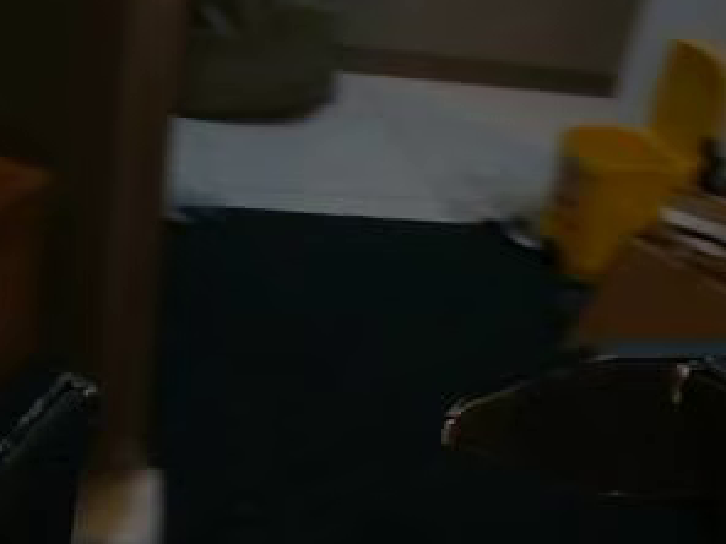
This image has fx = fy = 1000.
Along the camera's viewing axis, the point at x=712, y=256 is 56.5 in out.
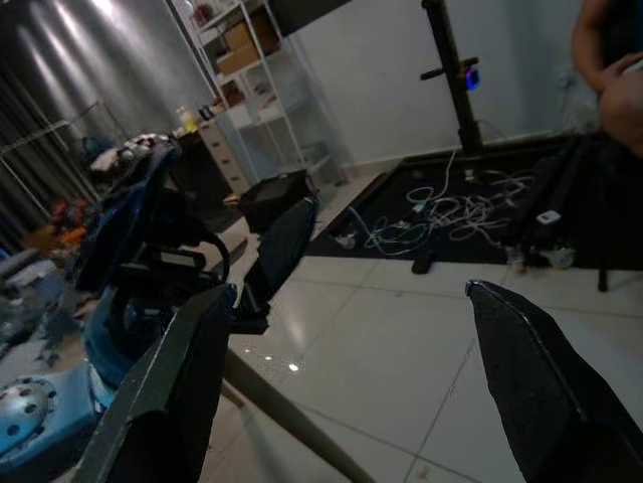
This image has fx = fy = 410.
Along the camera's viewing axis, the point at x=531, y=458 is 3.0 in out.
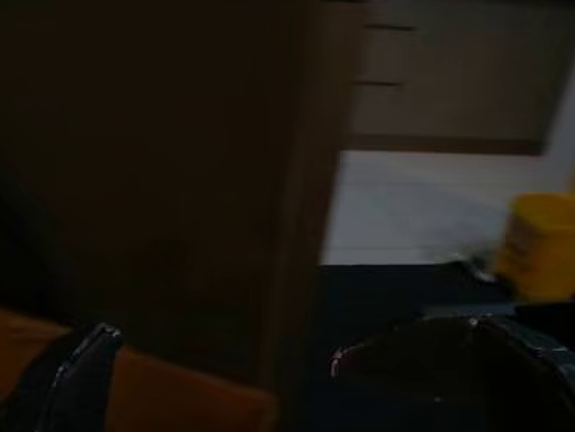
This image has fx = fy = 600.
Along the camera's viewing axis, the point at x=568, y=360 is 3.4 in out.
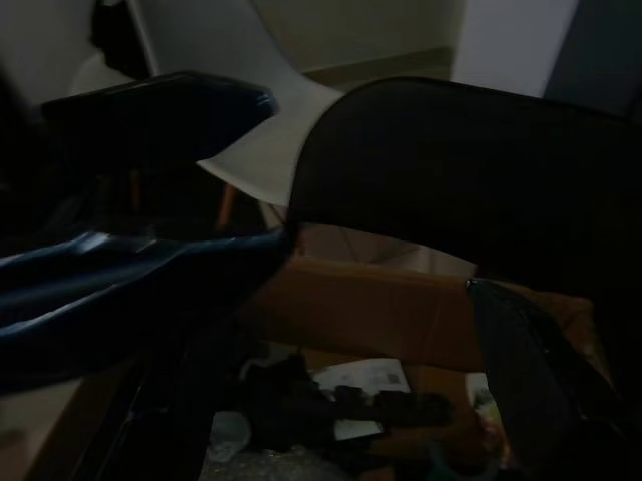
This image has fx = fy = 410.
Along the camera's viewing axis, the point at x=492, y=370 is 3.6 in out.
